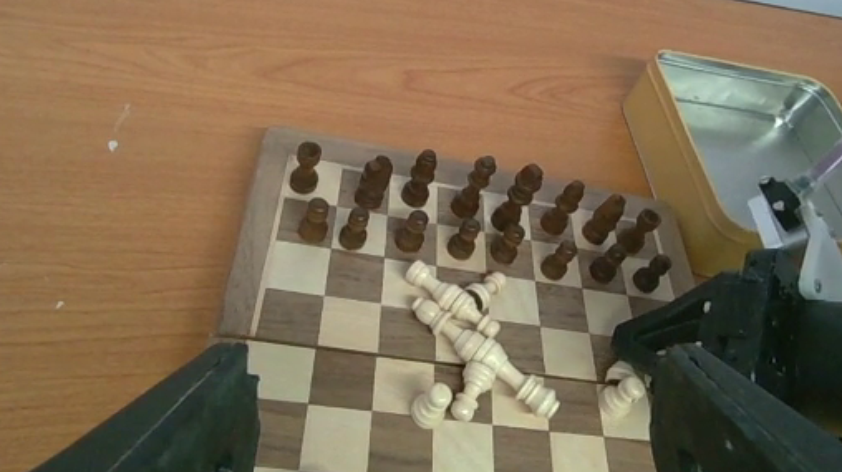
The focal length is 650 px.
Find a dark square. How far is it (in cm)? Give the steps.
Position in the image: (521, 451)
Edges: (494, 459), (551, 459)
Apparent size = 551 - 494 = 57 px
Actual size ~ 2.9 cm
Depth = focal length * actual size / apparent size = 650 * 2.9 / 57 = 33.1 cm
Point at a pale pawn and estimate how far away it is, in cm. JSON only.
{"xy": [428, 406], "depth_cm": 30.5}
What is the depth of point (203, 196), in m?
0.39
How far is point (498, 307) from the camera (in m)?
0.37
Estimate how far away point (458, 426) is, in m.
0.32
